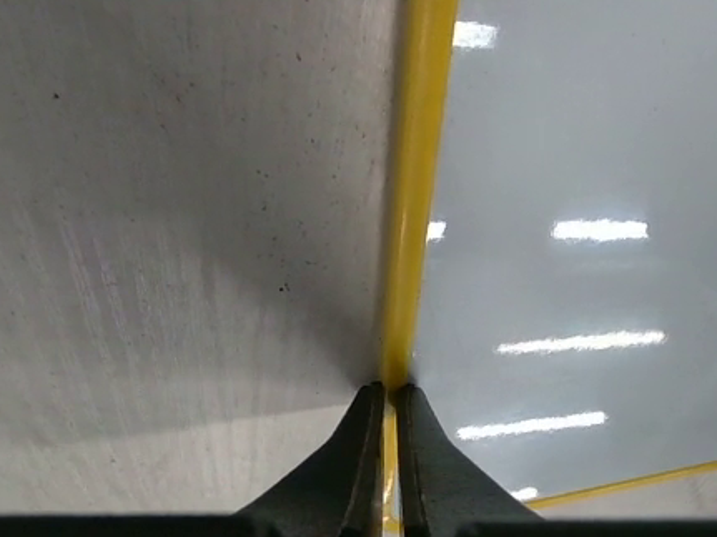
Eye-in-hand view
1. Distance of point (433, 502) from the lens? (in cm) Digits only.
7.9
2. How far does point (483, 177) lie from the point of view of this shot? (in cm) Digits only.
11.1
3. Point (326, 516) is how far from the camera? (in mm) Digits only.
75
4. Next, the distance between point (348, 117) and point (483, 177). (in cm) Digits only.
2.6
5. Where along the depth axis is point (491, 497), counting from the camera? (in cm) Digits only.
8.1
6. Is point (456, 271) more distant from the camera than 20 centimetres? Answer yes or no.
no
